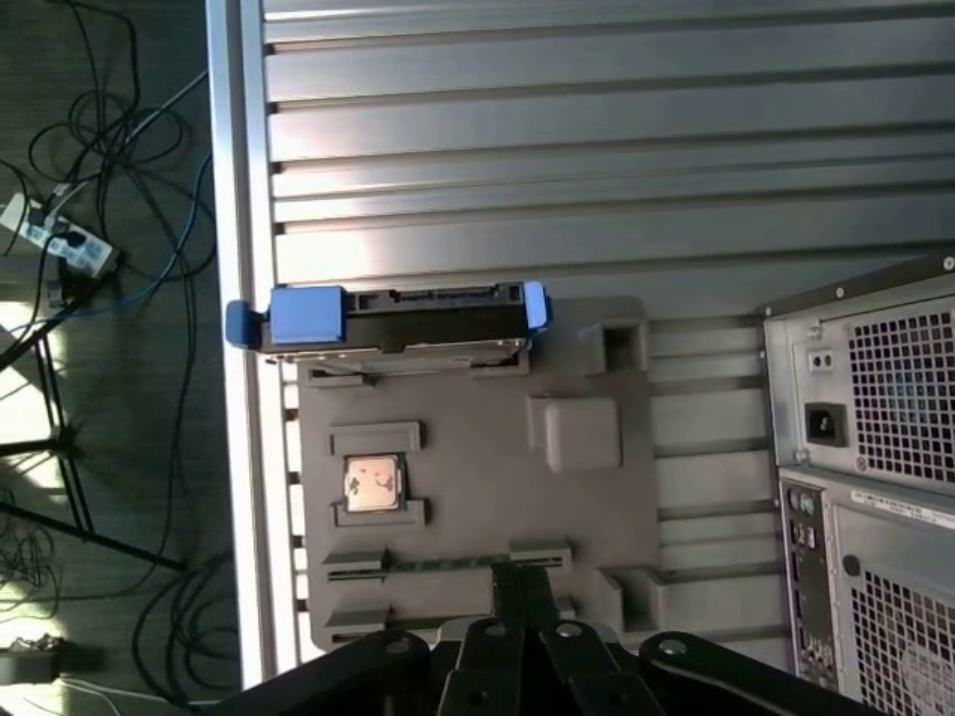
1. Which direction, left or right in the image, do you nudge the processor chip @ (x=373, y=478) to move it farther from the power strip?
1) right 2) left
1
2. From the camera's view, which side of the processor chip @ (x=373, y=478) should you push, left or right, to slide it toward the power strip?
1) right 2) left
1
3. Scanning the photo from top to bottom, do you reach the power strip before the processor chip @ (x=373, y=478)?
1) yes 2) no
1
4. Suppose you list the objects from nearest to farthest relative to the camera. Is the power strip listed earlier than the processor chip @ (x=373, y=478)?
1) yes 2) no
2
